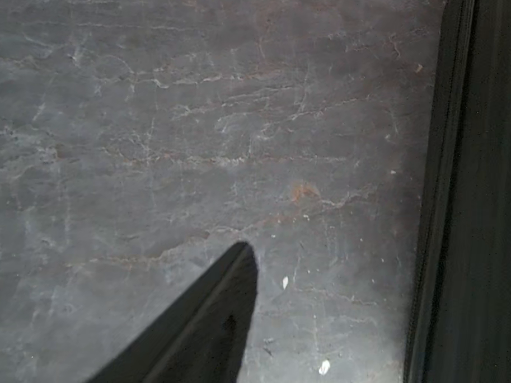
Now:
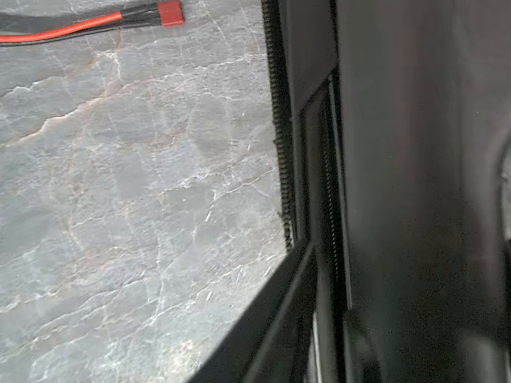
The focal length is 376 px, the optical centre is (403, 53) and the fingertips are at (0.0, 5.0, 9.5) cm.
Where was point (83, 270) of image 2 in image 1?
[261, 70]
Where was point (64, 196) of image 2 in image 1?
[261, 23]
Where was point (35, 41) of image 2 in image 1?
out of view
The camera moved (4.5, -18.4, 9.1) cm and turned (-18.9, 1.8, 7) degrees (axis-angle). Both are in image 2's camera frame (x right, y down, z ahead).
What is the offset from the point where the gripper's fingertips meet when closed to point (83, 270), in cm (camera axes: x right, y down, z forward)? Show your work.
Match in image 1: (261, 70)
Lens distortion: small
Corrected for the turn = (261, 70) rotated by (18.9, -1.8, -7) degrees = (238, -38)
Disparity in y = -38 - 270 = -308 px
Pixels from centre = -38 - 53 = -91 px
Depth = (focal length * move down - pixels from centre * move ahead) / disparity = (376 * (-18.4) - (-91) * 9.1) / (-308) = (-6918.4 - (-828.1)) / (-308) = -6090.3 / (-308) = 19.8 cm
Right of the camera ~ -16.9 cm
Down from the camera ~ 10.8 cm
Offset = (right, down, depth) - fingertips = (-16.9, 10.8, 19.8) - (0.0, 5.0, 9.5) = (-16.9, 5.8, 10.3) cm
Would the fingertips close on that exact spot? no
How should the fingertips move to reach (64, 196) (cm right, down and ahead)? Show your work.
Match in image 1: (261, 23)
Lens distortion: small
Corrected for the turn = (261, 23) rotated by (18.9, -1.8, -7) degrees = (225, -90)
Disparity in y = -90 - 196 = -286 px
Pixels from centre = -90 - 53 = -143 px
Depth = (focal length * move down - pixels from centre * move ahead) / disparity = (376 * (-18.4) - (-143) * 9.1) / (-286) = (-6918.4 - (-1301.3)) / (-286) = -5617.1 / (-286) = 19.6 cm
Right of the camera ~ -17.7 cm
Down from the camera ~ 7.1 cm
Offset = (right, down, depth) - fingertips = (-17.7, 7.1, 19.6) - (0.0, 5.0, 9.5) = (-17.7, 2.1, 10.1) cm
Would the fingertips close on that exact spot? no
